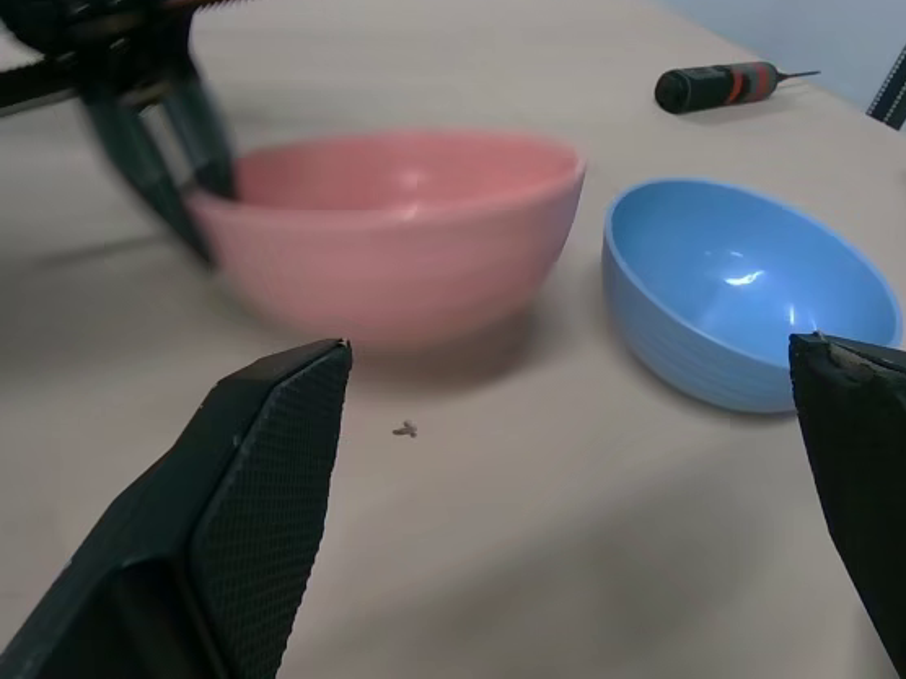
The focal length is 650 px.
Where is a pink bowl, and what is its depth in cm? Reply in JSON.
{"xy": [426, 279], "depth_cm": 20.6}
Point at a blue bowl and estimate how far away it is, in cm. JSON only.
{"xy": [714, 271], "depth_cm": 32.4}
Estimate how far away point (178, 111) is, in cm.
21.0
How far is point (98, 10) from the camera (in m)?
0.18
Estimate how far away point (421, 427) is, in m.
0.23
